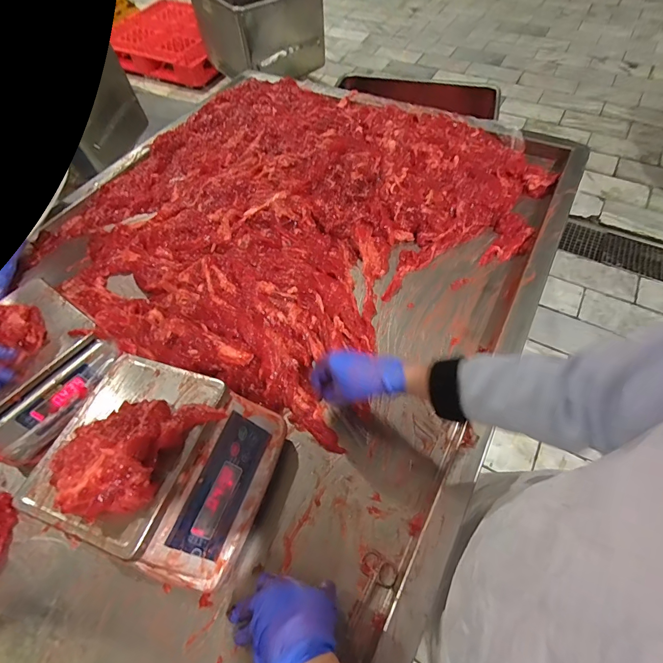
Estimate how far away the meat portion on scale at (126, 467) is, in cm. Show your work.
Edges: (194, 405), (88, 522)
Actual span ≈ 17.8 cm
Span in the image = √((194 - 88)² + (522 - 405)²) = 158 px
Focal length ≈ 370 px
Depth = focal length · actual span / span in the image = 370 · 17.8 / 158 = 41.7 cm
